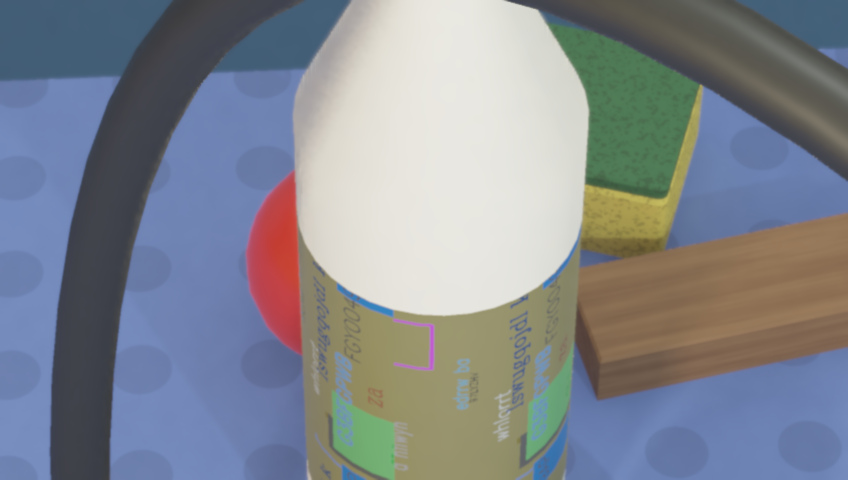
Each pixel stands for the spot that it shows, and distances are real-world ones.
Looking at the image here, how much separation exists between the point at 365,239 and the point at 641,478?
19.9cm

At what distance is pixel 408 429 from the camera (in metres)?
0.85

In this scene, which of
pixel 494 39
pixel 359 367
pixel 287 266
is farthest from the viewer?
pixel 287 266

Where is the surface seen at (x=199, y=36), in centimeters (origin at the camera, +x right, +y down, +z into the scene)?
(-4.3, -3.9, 60.7)

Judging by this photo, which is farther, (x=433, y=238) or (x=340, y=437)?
(x=340, y=437)

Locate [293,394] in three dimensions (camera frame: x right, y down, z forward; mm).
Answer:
(-41, 48, 985)

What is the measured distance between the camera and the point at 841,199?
103.8 centimetres

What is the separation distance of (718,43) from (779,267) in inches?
19.20

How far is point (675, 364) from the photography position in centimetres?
97.9

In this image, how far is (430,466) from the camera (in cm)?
86.4

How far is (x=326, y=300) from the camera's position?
2.729ft

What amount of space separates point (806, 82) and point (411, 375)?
1.116 feet

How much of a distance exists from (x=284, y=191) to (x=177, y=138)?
0.327 ft

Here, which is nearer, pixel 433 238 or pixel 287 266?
pixel 433 238

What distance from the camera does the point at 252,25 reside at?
1.967 feet

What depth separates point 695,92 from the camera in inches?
40.03

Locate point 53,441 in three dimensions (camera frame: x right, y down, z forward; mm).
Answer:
(-90, 49, 768)

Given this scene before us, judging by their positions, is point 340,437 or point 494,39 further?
point 340,437

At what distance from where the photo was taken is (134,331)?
100.1 cm

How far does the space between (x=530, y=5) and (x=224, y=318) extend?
0.48 meters

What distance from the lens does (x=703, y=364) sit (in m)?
0.98

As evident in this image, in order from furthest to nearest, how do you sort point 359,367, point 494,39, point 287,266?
point 287,266, point 359,367, point 494,39

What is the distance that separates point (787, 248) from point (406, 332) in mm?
215
